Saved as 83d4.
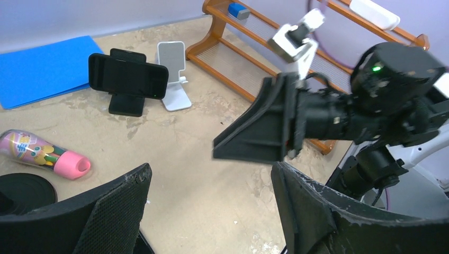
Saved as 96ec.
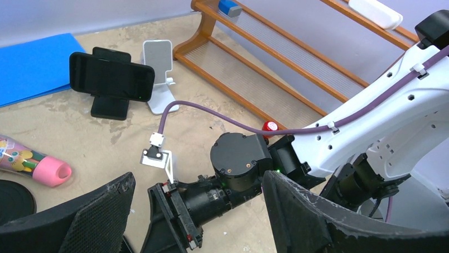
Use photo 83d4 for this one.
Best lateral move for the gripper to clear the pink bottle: right.
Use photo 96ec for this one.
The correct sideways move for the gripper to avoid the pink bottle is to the right.
